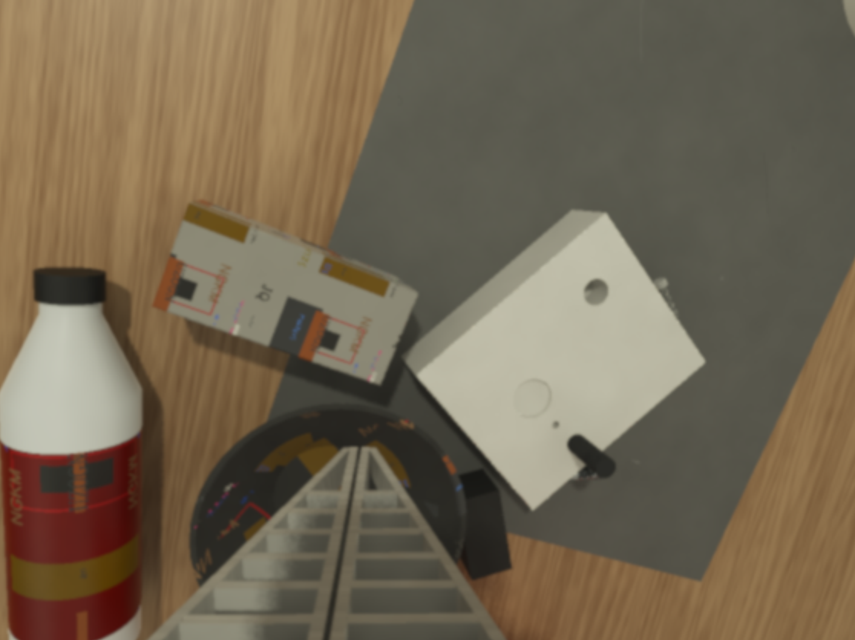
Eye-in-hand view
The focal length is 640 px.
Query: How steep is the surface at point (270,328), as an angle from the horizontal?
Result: around 0 deg
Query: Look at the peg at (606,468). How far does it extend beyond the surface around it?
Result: around 3cm
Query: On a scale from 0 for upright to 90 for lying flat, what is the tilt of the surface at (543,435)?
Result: around 89 deg
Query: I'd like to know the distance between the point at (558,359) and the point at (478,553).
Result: around 12cm
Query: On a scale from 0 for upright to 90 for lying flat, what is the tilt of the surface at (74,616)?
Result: around 78 deg
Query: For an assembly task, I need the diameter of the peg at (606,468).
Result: around 1cm
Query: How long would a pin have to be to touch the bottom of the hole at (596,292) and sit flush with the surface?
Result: around 2cm
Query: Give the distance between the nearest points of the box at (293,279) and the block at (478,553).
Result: around 9cm
